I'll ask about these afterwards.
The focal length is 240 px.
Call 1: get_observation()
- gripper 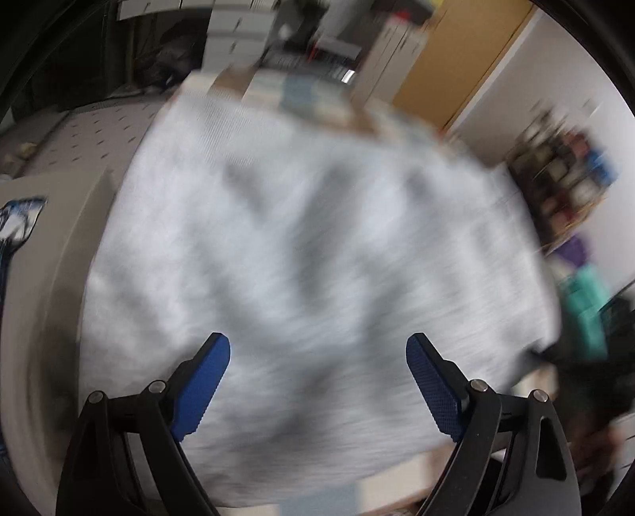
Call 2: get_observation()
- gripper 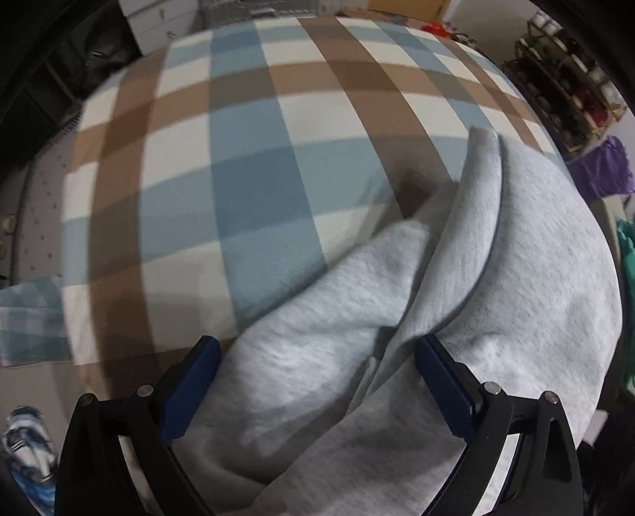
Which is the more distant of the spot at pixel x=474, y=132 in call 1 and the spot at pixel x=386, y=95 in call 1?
spot at pixel x=474, y=132 in call 1
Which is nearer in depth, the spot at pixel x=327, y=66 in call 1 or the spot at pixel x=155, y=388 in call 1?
spot at pixel x=155, y=388 in call 1
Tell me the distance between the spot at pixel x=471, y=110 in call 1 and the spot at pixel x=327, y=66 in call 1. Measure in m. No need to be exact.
1.6
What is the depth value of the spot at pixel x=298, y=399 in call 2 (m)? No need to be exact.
0.1
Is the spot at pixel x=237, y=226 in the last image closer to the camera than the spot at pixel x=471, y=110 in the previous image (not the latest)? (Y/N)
Y
